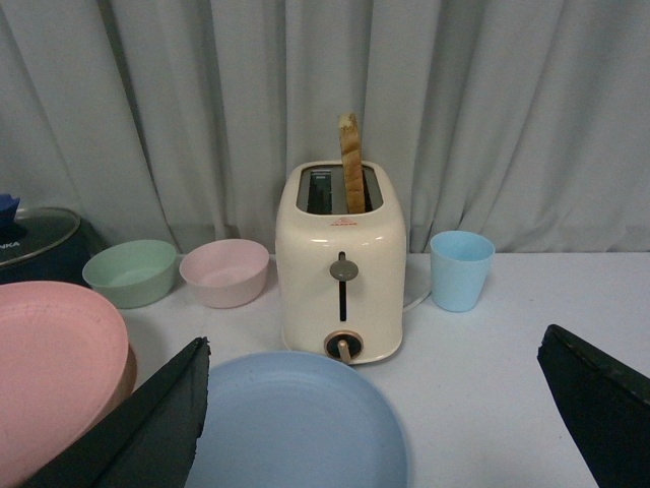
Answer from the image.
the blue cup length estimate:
10.3 cm
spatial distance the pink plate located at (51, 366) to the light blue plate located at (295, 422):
27.7 cm
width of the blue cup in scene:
6.7 cm
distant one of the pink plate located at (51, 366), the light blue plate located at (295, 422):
The pink plate
